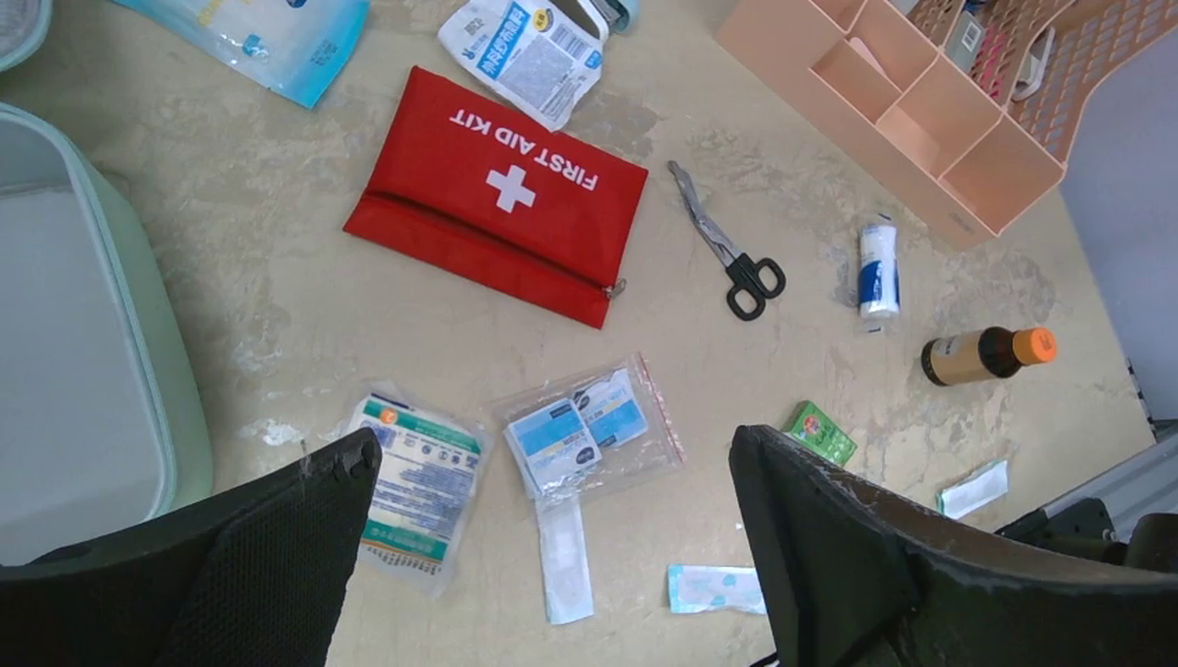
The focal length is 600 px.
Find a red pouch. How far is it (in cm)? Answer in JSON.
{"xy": [504, 202], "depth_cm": 41.5}
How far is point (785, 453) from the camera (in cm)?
12.9
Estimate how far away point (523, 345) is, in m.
0.427
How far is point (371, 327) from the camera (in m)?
0.394
